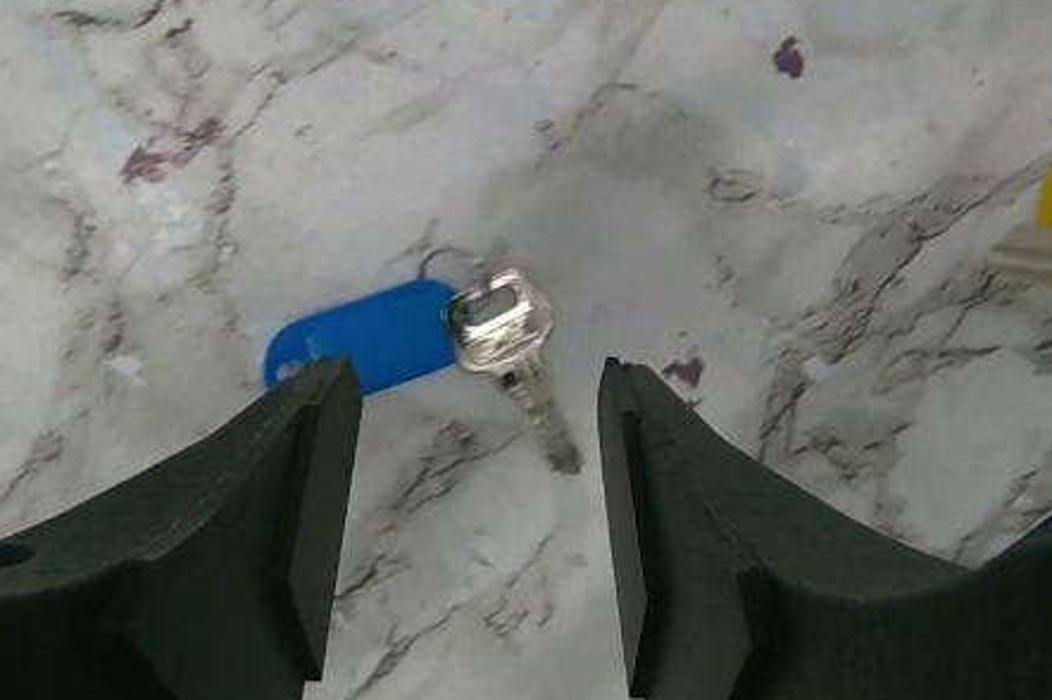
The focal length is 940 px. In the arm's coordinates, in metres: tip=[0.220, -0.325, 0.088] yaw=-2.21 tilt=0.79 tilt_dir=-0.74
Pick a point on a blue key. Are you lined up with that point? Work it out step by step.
Blue key: at (393, 334)
Going straight down, the gripper lands at: (458, 319)
Gap right in the image ≈ -0.015 m
Gap up in the image ≈ -0.004 m
Image right, in the arm's axes = (cos(yaw), sin(yaw)) = (cos(-2.21), sin(-2.21)) = (-0.597, -0.803)
Image up, in the arm's axes = (-sin(yaw), cos(yaw)) = (0.803, -0.597)
Move = gap right · image right + gap up · image up = -0.015 · (-0.597, -0.803) + (-0.004) · (0.803, -0.597) = (0.006, 0.014) m
Target = tip + move = (0.220, -0.325) + (0.006, 0.014) = (0.226, -0.311) m
Distance to move = √(0.006² + 0.014²) = 0.015 m
Lined up (within 0.02 m)? 0.015 < 0.02, so yes
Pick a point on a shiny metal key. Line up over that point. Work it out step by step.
Shiny metal key: at (498, 317)
Going straight down, the gripper lands at: (458, 319)
Gap right in the image ≈ 0.009 m
Gap up in the image ≈ -0.001 m
Image right, in the arm's axes = (cos(yaw), sin(yaw)) = (cos(-2.21), sin(-2.21)) = (-0.597, -0.803)
Image up, in the arm's axes = (-sin(yaw), cos(yaw)) = (0.803, -0.597)
Move = gap right · image right + gap up · image up = 0.009 · (-0.597, -0.803) + (-0.001) · (0.803, -0.597) = (-0.006, -0.007) m
Target = tip + move = (0.220, -0.325) + (-0.006, -0.007) = (0.214, -0.332) m
Distance to move = √((-0.006)² + (-0.007)²) = 0.009 m
Lined up already (within 0.02 m)? 0.009 < 0.02, so yes
